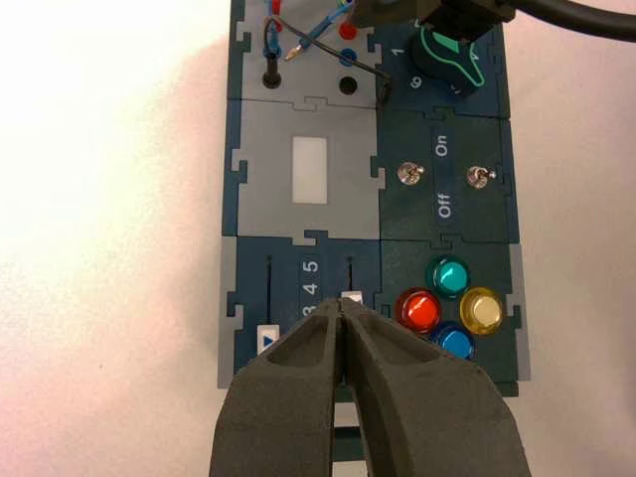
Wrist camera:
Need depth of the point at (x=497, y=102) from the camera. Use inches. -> 13.2 in
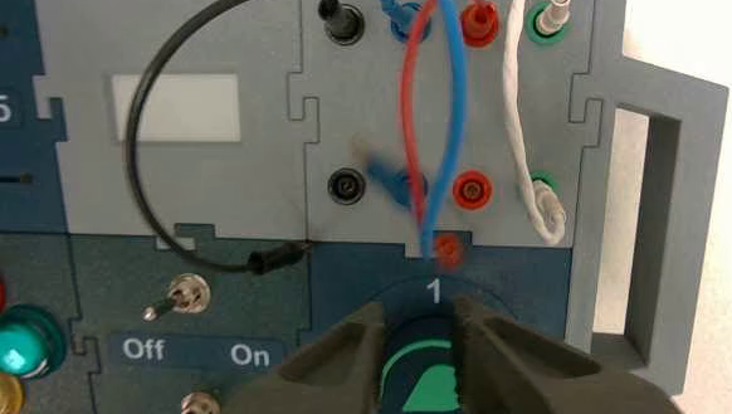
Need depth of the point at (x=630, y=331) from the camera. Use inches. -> 8.3 in
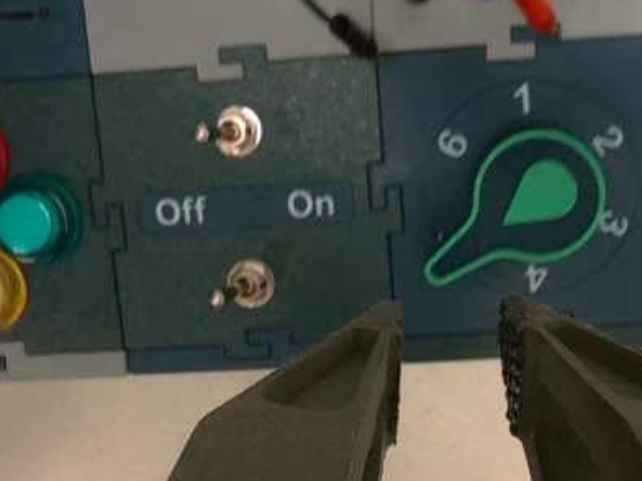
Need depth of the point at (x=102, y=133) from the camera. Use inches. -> 9.9 in
